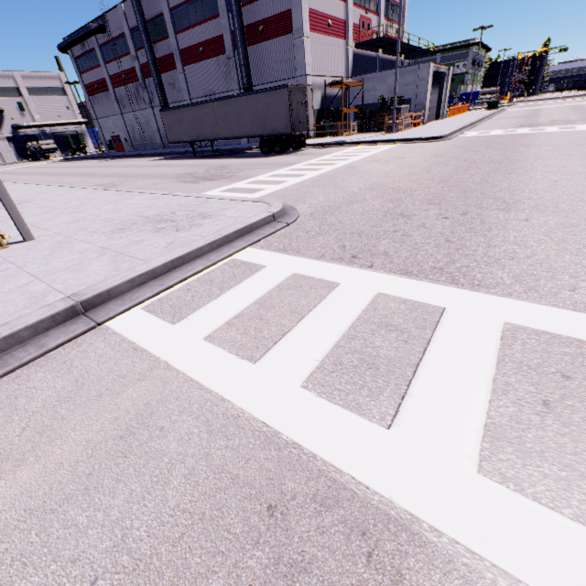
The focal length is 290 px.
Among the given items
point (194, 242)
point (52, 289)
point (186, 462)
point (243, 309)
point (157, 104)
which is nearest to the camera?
point (186, 462)

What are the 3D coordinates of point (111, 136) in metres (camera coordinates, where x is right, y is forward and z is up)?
(-29.25, 47.16, 25.13)

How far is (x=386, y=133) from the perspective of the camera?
949 inches

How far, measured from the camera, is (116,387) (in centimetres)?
292

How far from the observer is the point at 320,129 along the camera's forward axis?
27672 mm

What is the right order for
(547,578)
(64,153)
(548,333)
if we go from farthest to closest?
1. (64,153)
2. (548,333)
3. (547,578)

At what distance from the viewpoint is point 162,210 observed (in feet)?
27.2

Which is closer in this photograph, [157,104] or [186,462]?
[186,462]

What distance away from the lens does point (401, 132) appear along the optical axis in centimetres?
2378

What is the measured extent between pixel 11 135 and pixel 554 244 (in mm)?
85234

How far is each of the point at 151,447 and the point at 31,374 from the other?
2004 millimetres

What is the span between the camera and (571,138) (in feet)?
44.8

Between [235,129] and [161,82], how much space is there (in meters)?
19.0

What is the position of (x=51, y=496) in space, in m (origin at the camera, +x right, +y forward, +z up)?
(-1.71, 2.07, -1.44)

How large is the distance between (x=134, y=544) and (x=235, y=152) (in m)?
28.9

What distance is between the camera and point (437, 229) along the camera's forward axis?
567cm

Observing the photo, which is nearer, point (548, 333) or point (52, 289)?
point (548, 333)

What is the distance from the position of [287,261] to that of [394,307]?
6.96ft

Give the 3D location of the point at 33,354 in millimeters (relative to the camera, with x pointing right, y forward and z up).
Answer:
(-3023, 3412, -720)

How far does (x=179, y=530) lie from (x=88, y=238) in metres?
6.74

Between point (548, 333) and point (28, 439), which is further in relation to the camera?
point (548, 333)

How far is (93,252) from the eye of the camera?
226 inches

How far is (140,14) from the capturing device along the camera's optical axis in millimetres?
30375
